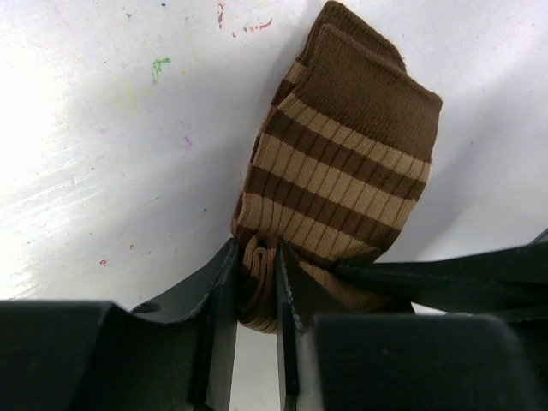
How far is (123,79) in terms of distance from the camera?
121 mm

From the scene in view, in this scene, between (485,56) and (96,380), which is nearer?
(96,380)

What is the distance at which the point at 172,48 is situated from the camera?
0.125m

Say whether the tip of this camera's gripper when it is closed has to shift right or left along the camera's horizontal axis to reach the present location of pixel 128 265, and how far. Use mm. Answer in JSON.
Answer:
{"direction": "left", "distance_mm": 53}

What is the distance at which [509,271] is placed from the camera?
0.110m

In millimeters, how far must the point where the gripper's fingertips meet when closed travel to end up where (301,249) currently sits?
19

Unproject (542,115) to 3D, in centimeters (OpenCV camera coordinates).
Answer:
(19.2, -6.6, 23.5)

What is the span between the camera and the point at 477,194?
0.739 ft

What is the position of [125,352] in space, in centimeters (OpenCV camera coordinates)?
(-1.4, 1.3, 3.1)

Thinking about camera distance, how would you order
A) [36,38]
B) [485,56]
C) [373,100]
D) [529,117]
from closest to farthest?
1. [36,38]
2. [373,100]
3. [485,56]
4. [529,117]

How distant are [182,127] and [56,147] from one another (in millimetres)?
45

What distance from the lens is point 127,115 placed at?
0.407 feet

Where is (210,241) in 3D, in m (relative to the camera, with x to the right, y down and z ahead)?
(-0.028, 0.015, 0.150)

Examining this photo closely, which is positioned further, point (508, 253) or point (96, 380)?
point (508, 253)

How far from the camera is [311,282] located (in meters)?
0.096

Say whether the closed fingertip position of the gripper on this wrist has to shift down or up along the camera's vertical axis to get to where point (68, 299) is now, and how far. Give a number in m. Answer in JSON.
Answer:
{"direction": "down", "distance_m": 0.018}

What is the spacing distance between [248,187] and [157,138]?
40 millimetres

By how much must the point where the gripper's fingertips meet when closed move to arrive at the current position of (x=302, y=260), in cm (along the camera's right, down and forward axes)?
(1.9, 0.6, 0.1)

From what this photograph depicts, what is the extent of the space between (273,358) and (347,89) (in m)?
0.128

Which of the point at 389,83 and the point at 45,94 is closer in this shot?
the point at 45,94

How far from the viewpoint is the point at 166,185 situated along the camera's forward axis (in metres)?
0.136

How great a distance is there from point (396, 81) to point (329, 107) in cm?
3.2

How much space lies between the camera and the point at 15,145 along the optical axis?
0.112 meters

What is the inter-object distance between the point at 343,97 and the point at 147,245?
0.102 meters

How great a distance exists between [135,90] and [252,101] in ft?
0.153

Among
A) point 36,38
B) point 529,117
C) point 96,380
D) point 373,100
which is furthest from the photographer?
point 529,117

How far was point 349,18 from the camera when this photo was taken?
0.136m
